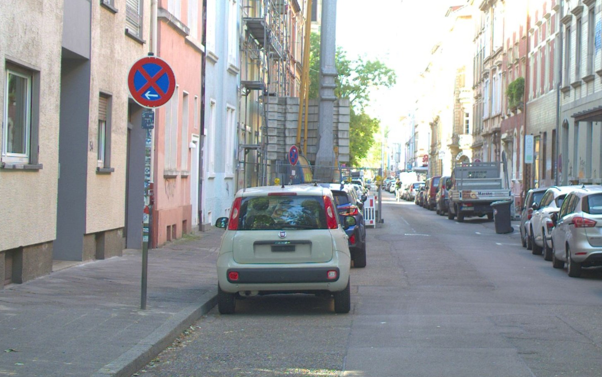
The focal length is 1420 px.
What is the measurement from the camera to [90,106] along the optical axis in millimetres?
22765

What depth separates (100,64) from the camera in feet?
74.6

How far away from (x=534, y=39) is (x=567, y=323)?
182 feet

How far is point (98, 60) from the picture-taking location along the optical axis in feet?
74.7

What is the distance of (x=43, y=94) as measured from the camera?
63.0ft

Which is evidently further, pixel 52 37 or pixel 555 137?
pixel 555 137

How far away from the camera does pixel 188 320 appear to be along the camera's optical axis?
1490 centimetres

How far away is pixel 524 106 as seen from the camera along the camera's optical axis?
235 ft

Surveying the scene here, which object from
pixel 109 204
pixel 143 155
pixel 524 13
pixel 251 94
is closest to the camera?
pixel 109 204

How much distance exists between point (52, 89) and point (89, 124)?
11.7 feet

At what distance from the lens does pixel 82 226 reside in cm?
2283

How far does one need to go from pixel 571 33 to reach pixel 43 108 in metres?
41.1

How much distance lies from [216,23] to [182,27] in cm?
724

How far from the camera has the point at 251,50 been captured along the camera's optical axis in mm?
45622

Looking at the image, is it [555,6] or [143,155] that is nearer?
[143,155]

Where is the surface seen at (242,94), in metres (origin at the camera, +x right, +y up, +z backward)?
(-1.81, 2.87, -43.74)

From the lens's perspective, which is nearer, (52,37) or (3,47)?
(3,47)

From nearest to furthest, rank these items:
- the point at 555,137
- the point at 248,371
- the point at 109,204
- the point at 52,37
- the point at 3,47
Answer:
the point at 248,371 < the point at 3,47 < the point at 52,37 < the point at 109,204 < the point at 555,137

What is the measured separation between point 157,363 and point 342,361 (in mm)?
1629

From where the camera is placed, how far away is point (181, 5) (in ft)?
101

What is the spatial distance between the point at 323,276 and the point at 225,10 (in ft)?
81.2

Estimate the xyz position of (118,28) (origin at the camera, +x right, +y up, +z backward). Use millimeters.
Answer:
(-3086, 2683, -23978)

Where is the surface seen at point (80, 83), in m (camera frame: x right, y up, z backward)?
(-3.54, 1.67, -22.76)
